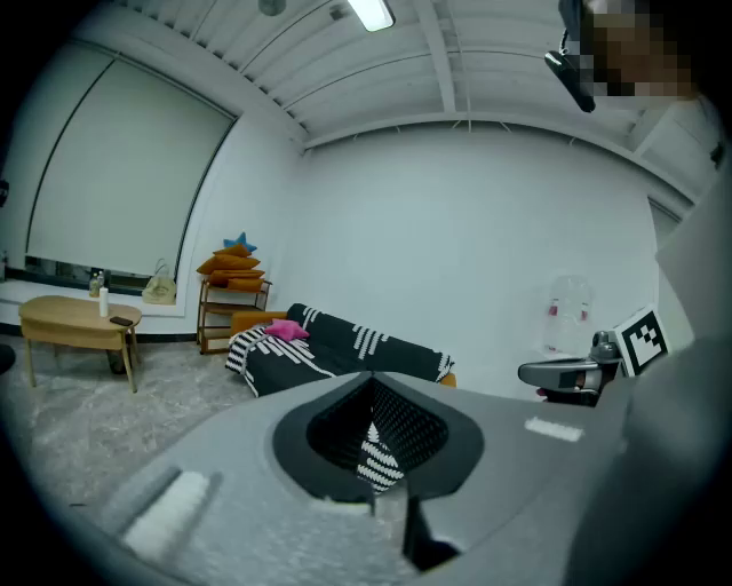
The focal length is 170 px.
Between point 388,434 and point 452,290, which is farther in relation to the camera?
point 452,290

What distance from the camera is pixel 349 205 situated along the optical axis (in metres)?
1.615

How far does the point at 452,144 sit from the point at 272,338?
2.323 metres

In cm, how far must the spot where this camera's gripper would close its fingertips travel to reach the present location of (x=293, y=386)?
95.5

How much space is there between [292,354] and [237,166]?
197.0 centimetres

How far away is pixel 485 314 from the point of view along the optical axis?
1016mm

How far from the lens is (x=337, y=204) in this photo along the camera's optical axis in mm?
1685

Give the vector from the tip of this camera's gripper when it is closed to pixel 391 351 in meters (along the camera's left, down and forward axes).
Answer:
(-0.166, 0.404, 1.087)

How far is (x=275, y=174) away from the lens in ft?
5.689

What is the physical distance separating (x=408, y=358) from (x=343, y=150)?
2.350m

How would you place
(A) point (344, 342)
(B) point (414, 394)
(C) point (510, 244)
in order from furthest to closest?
(A) point (344, 342), (C) point (510, 244), (B) point (414, 394)

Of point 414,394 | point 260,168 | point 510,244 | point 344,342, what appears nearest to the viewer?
point 414,394

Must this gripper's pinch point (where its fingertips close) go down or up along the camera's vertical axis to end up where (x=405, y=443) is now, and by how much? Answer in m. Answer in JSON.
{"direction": "down", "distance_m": 0.027}

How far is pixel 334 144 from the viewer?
1.866 m

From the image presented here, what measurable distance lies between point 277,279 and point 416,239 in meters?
1.680

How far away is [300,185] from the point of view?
2034 mm

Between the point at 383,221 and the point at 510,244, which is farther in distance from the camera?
the point at 383,221

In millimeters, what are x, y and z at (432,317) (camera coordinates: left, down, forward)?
(-464, 205, 1172)

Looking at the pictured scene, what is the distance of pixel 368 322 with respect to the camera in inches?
54.72

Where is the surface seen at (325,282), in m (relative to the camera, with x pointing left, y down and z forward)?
(0.408, -0.065, 1.637)

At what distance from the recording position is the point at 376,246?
1433 millimetres

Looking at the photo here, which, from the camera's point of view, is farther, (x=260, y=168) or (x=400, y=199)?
(x=260, y=168)

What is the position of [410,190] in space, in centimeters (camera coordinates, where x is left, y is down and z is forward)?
(-36.6, -85.0, 135.0)

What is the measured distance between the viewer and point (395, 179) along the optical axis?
56.10 inches

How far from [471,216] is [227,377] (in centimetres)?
229.6

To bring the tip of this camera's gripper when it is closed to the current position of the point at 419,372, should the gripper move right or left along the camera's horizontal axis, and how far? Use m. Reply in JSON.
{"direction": "right", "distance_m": 0.340}

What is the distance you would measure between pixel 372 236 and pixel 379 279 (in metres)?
0.394
